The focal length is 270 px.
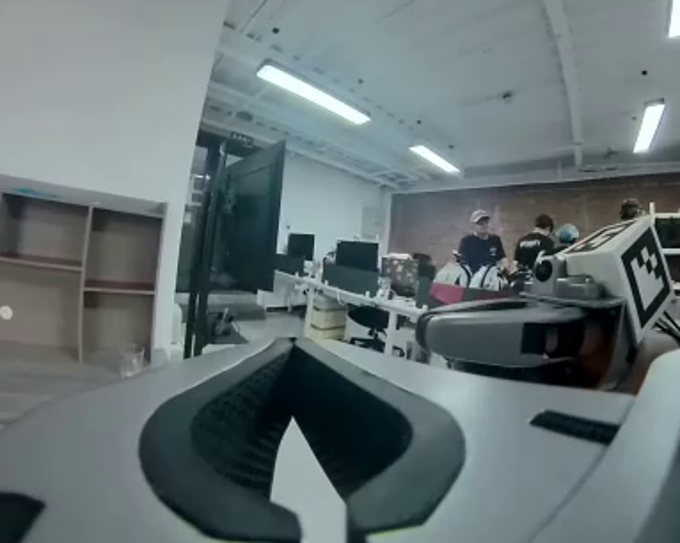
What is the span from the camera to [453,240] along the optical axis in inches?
189.36

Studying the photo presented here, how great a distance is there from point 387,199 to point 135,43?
5.076 m

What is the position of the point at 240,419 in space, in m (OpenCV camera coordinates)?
(-0.031, 0.052, 0.085)

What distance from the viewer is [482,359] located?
16.7 cm

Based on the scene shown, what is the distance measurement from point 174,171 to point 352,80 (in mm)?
2223

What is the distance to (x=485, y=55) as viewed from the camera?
1.726 meters

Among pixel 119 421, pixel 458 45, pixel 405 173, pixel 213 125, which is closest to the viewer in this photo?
pixel 119 421

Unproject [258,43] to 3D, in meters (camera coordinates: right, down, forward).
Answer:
(-0.638, -1.924, 1.659)

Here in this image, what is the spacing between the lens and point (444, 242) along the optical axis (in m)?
4.896

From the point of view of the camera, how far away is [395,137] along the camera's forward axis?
3.260 meters

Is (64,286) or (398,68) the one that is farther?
(398,68)

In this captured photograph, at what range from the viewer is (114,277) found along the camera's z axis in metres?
0.813

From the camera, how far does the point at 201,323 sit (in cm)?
146.7

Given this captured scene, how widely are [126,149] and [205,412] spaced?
113.5 centimetres

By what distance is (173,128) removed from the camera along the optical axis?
85.0cm

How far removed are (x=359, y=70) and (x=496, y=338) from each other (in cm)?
273.8

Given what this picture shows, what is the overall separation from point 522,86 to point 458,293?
2.139 metres

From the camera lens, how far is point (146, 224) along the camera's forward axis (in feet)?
2.822

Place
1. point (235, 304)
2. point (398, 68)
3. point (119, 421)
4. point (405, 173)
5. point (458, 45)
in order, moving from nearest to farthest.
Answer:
1. point (119, 421)
2. point (458, 45)
3. point (398, 68)
4. point (235, 304)
5. point (405, 173)

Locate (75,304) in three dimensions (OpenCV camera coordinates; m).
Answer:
(-0.955, 0.189, 0.726)

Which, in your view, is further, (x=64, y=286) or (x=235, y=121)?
(x=235, y=121)

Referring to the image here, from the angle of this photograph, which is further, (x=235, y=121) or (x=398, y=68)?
(x=235, y=121)

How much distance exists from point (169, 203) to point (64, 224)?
1.371ft
